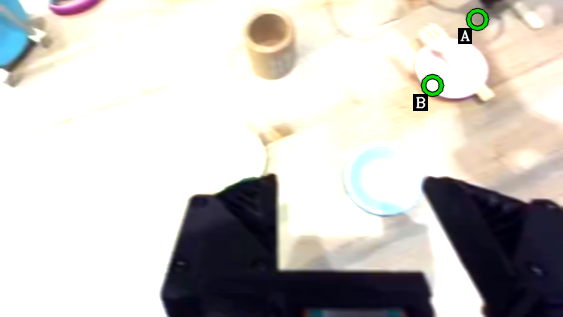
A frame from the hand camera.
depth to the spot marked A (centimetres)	41
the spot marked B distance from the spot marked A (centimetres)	12
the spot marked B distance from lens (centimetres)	38
